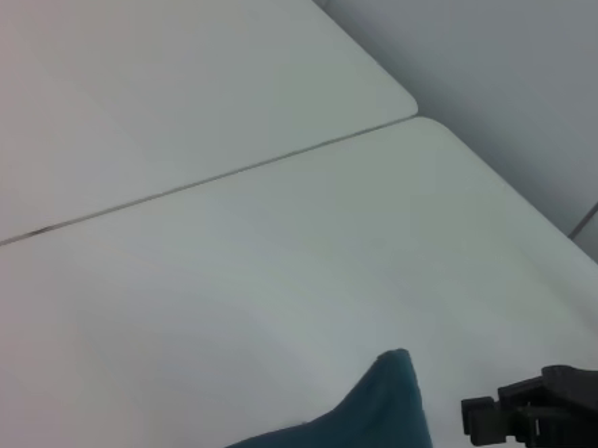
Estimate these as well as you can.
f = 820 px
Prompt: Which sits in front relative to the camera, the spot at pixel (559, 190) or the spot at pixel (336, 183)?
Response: spot at pixel (336, 183)

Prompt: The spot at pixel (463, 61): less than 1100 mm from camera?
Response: Yes

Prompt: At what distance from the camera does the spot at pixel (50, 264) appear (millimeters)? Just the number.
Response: 536

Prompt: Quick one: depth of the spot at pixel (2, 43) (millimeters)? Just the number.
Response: 672

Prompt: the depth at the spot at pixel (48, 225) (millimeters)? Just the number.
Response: 558

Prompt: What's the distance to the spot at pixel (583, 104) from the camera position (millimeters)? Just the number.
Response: 796

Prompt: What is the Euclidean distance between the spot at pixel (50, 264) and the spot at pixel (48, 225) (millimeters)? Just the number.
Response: 35

